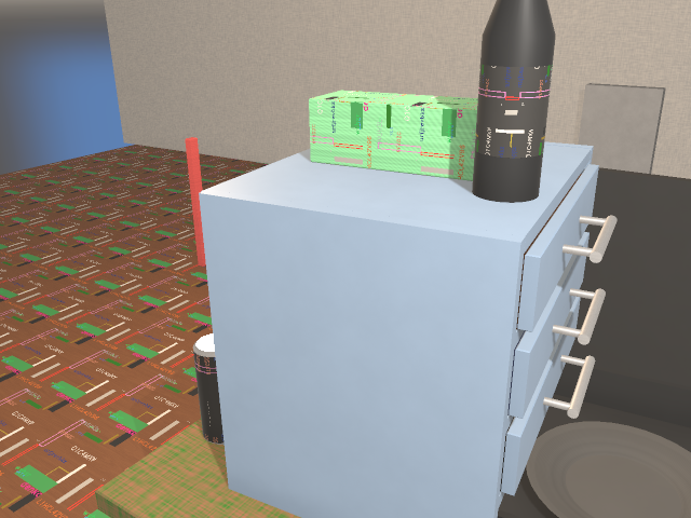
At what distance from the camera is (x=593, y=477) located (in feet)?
2.35

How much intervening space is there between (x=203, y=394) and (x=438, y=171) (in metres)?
0.39

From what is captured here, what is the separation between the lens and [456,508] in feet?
1.94

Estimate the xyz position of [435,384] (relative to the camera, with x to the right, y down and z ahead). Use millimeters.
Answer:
(77, 108, 553)

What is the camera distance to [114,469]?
1831mm

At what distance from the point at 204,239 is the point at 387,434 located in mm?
253

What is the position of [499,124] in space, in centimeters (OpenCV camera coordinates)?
(13.0, -11.4, 54.6)

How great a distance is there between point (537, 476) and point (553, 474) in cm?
2.5

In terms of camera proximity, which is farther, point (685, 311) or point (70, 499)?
point (70, 499)

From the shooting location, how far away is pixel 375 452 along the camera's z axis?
0.61m

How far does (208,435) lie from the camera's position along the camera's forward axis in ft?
2.64

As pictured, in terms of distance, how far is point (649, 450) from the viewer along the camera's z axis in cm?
74.6

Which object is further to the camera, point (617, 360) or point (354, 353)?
point (617, 360)

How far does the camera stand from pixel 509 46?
1.708ft

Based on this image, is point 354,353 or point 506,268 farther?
point 354,353

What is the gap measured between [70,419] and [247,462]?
5.187 feet

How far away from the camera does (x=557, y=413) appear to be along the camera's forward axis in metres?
0.83
